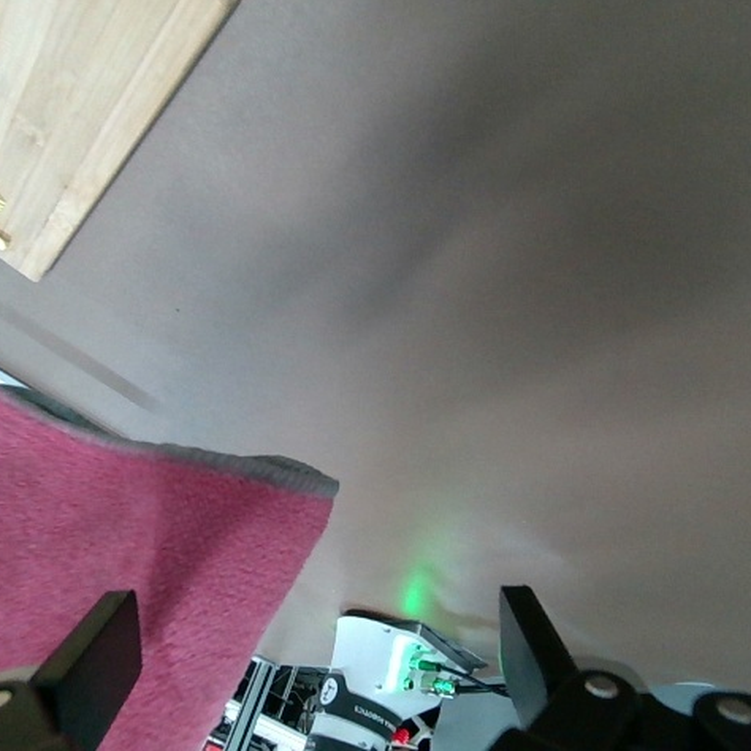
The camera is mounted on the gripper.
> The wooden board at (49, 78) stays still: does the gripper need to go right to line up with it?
No.
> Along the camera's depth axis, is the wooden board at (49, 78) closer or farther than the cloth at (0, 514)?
farther
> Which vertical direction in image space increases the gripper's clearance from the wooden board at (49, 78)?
down
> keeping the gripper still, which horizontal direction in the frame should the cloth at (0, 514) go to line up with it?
right
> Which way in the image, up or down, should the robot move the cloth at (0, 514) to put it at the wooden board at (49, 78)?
up
